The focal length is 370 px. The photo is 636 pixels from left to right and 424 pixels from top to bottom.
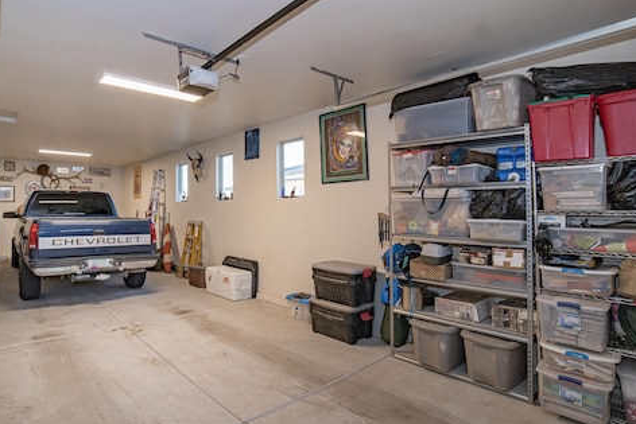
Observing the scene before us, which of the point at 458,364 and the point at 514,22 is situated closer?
the point at 514,22

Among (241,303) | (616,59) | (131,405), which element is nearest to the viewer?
(131,405)

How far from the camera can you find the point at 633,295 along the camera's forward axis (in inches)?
96.7

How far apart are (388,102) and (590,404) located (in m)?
3.16

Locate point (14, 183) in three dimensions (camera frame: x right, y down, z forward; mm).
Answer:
(-8420, -785, 9396)

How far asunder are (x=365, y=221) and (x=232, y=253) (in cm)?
302

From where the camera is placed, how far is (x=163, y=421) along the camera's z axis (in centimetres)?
230

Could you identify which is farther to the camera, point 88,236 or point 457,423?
point 88,236

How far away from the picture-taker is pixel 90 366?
3025mm

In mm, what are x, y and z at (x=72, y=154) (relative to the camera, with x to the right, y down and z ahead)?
(-5875, -1382, 8208)

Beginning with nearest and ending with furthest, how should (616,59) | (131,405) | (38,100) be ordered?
(131,405) → (616,59) → (38,100)

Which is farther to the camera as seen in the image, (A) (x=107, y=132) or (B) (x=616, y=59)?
(A) (x=107, y=132)

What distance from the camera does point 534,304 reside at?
2.90 meters

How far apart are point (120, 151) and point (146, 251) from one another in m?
3.95

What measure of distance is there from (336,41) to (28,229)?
458 cm

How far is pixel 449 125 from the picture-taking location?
3247 mm

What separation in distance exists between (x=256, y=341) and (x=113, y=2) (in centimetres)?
321

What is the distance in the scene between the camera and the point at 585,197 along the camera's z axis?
264cm

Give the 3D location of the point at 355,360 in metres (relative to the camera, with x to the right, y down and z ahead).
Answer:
(0.33, 1.38, 3.46)

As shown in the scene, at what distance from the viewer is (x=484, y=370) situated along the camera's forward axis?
2983 mm

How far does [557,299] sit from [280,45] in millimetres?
2771

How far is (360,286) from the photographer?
3.97 metres

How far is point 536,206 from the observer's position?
116 inches
